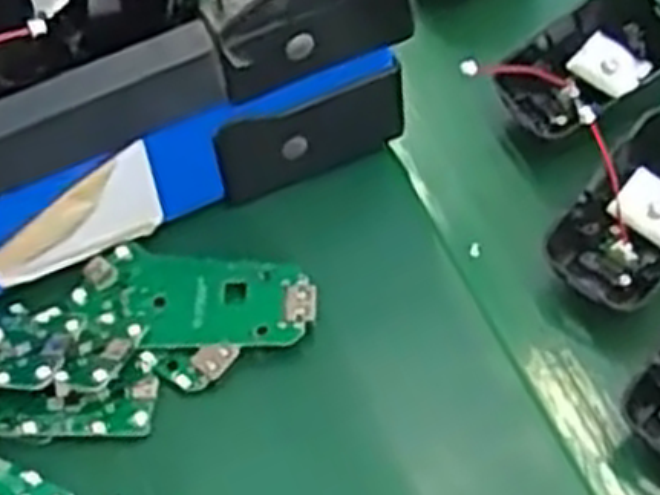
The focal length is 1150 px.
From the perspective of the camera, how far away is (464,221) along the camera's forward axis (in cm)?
42.9

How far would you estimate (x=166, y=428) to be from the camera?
372 millimetres

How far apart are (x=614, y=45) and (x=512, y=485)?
0.182 meters

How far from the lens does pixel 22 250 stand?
0.384m

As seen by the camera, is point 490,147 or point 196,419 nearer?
point 196,419

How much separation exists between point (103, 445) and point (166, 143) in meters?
0.099

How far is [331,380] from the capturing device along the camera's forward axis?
0.372 meters

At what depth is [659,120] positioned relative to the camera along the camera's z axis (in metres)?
0.397

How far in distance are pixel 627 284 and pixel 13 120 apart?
20.5 centimetres

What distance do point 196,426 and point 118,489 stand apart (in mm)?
31

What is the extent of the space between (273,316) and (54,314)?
73 millimetres

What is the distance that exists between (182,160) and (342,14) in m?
0.072

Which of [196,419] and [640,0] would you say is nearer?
[196,419]

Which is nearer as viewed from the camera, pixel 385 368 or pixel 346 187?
pixel 385 368

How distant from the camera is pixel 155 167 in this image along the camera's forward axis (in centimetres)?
38.4

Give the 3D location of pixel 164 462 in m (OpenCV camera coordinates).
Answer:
(-0.053, 0.068, 0.365)

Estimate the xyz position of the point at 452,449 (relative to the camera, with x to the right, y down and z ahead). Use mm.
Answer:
(39, 64, 358)

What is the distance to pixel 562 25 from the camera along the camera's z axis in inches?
17.47

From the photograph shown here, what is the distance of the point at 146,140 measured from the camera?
372 mm

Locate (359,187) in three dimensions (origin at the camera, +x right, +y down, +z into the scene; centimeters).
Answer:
(1.1, -2.2, 42.0)

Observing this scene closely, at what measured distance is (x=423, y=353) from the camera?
1.246ft
